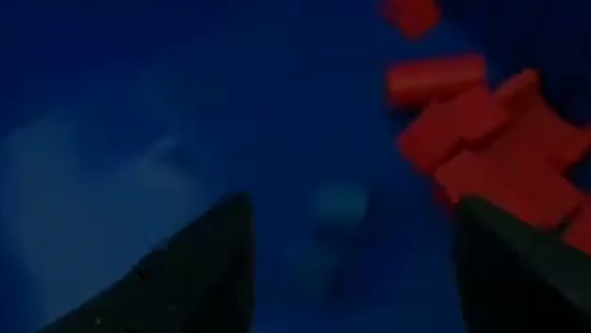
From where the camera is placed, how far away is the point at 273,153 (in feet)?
1.290

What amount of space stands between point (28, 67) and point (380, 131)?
26.2cm

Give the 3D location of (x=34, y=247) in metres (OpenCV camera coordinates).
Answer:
(-0.163, 0.050, 0.378)

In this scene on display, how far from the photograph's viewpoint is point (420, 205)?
0.369m

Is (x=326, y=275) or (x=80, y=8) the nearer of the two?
(x=326, y=275)

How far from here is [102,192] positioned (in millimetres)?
391

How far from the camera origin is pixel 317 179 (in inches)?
15.06

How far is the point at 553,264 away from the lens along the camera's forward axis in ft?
0.253

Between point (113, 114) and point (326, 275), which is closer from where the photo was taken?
point (326, 275)

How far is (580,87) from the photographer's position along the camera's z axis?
35.3 cm

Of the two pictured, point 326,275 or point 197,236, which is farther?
point 326,275

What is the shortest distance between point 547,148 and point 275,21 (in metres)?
0.211

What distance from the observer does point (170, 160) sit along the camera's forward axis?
398 mm

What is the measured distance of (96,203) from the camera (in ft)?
1.273

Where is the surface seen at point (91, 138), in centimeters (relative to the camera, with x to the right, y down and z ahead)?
(-14.0, -1.9, 40.9)

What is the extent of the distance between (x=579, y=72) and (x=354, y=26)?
6.20 inches

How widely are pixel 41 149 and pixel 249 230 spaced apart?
0.356 m

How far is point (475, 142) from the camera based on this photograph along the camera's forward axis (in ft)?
1.168

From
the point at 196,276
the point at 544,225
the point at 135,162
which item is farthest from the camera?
the point at 135,162

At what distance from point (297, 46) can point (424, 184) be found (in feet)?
0.451

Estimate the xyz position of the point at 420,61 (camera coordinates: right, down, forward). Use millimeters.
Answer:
(88, -74, 416)

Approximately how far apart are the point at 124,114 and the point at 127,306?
369mm

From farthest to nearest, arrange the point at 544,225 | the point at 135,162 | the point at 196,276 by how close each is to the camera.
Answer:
the point at 135,162, the point at 544,225, the point at 196,276
